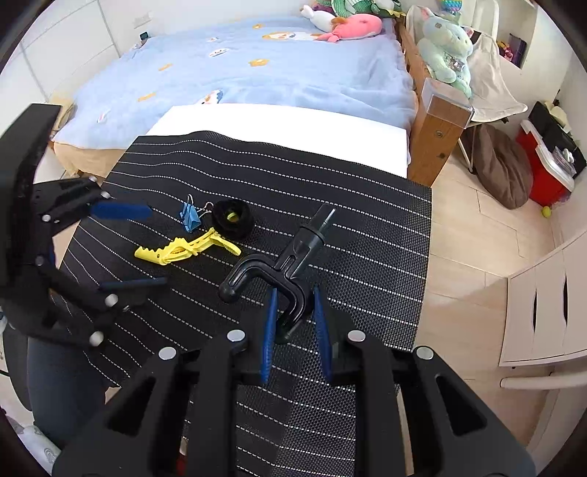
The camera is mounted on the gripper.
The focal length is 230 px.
- What's the camera's distance to the spot at (225, 91)?
- 16.5 in
- Please estimate how far the spot at (249, 230) lies from the spot at (452, 309).
- 28.7 in
- I want to know how far the spot at (463, 123) is from the camera.
- 7.9 in
- Estimate the distance from the camera to the spot at (452, 309).
- 22.9 in
- camera to the spot at (144, 110) distance pls
- 17.7 in
